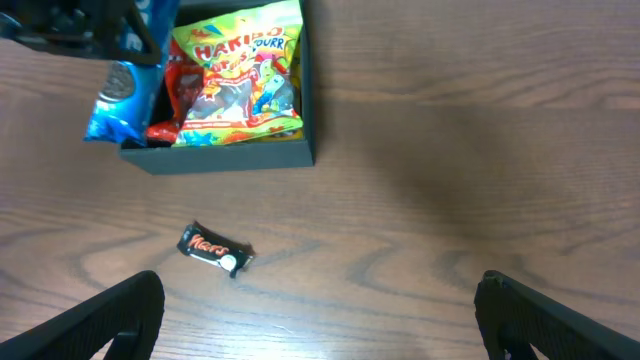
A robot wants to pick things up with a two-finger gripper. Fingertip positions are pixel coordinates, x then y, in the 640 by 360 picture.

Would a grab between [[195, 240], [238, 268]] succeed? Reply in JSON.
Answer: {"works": false, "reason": "too_narrow"}

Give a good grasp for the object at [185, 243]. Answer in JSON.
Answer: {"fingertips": [[201, 269], [221, 234]]}

